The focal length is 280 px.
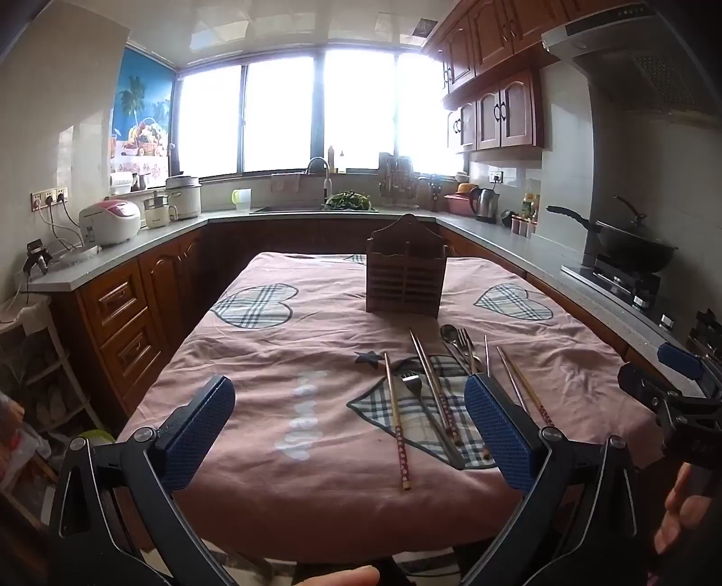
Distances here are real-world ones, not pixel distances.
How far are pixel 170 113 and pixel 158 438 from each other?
2862 millimetres

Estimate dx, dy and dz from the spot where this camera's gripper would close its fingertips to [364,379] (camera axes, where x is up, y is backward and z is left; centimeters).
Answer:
(-7.5, -22.1, -2.2)

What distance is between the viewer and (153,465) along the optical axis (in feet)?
0.17

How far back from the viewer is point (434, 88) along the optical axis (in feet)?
5.60

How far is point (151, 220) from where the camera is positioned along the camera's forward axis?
51.80 inches

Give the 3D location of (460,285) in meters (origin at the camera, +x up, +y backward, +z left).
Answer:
(0.026, -0.673, -0.288)

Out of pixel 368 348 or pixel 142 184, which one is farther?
pixel 142 184

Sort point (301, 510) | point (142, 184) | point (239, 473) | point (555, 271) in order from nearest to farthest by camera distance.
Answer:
1. point (301, 510)
2. point (239, 473)
3. point (555, 271)
4. point (142, 184)

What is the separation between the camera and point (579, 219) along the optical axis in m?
0.62

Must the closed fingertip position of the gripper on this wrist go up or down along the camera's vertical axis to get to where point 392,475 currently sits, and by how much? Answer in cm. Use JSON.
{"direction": "down", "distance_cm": 12.8}

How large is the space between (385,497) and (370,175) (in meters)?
2.12

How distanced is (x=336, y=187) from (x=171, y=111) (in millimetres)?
1780

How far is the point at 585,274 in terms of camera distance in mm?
620

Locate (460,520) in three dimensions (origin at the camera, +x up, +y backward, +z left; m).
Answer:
(-0.195, -0.168, -0.098)

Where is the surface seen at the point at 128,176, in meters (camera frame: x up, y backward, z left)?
(0.791, -1.296, 1.456)

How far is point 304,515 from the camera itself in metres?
0.18

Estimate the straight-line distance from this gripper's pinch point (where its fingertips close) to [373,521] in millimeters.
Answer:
160

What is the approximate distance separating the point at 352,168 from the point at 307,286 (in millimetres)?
1810

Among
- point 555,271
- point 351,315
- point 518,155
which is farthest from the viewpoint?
point 518,155

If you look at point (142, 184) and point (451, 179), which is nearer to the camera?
point (142, 184)

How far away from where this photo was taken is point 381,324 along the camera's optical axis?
0.49 m

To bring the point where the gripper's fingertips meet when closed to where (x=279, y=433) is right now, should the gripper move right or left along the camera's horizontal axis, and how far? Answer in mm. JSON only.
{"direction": "left", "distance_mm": 71}

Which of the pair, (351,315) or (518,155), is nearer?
(351,315)

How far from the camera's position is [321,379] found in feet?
1.14

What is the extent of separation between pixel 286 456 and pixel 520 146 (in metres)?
1.51

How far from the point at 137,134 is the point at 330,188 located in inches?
63.96

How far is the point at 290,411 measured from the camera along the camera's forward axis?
0.962 feet
